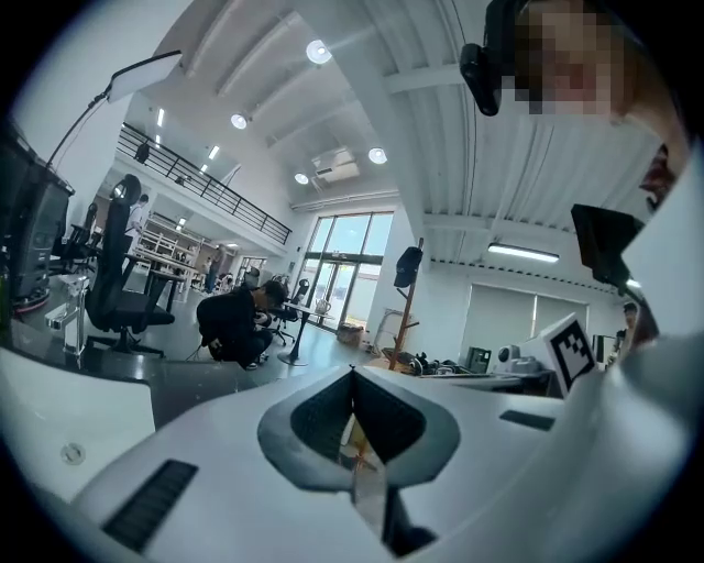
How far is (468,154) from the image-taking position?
1219 mm

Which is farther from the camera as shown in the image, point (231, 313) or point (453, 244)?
point (453, 244)

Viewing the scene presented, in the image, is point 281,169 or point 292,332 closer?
point 292,332

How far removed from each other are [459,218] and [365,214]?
3805 millimetres

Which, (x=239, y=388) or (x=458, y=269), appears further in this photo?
(x=458, y=269)

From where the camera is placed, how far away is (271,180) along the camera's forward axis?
5571 mm

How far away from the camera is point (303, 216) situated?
6.589 meters

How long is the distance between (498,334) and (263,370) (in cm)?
461.0

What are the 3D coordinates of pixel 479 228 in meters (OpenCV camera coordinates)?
(1.807, -0.787, 1.960)

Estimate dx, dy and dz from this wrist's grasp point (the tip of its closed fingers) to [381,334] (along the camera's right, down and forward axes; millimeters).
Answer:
(755, 1269, 4027)

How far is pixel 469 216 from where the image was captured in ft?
6.700

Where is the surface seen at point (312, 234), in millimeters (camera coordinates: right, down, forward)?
(-1486, -1889, 6205)

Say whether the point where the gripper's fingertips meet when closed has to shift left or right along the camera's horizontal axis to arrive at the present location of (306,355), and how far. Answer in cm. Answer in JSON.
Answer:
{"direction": "left", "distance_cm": 72.5}

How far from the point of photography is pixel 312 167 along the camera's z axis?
5.259m

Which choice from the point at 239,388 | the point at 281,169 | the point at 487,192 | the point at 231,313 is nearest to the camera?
the point at 239,388

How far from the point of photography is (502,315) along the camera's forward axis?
3089 millimetres

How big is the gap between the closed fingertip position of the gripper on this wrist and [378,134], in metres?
1.734

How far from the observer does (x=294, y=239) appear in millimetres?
6446

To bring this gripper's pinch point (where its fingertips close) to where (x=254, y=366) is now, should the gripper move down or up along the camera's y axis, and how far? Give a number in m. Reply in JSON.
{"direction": "down", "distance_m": 0.834}

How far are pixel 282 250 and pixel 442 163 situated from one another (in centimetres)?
620.3

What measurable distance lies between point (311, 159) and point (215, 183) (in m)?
3.497

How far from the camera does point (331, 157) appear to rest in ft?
14.221

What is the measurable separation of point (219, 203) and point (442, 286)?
7405 mm

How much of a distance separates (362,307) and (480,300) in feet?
10.215

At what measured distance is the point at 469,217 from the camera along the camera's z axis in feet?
6.687

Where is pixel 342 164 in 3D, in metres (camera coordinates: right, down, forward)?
(-0.270, -3.684, 4.495)

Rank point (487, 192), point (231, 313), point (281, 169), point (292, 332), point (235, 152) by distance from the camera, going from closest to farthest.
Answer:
point (231, 313) → point (487, 192) → point (292, 332) → point (235, 152) → point (281, 169)
